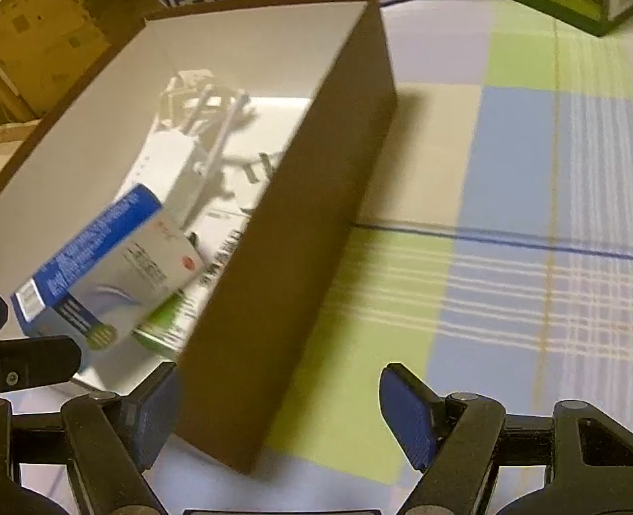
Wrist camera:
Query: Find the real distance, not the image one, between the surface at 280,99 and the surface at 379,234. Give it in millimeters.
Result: Around 201 millimeters, point to point.
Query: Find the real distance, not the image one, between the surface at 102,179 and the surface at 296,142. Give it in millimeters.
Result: Around 258 millimeters, point to point.
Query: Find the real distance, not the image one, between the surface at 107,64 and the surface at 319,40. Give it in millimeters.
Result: Around 198 millimeters, point to point.
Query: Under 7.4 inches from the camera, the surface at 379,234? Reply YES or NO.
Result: NO.
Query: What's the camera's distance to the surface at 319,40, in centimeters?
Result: Somewhere near 41.1 centimeters.
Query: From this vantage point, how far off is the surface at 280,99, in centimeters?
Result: About 48.6 centimeters.
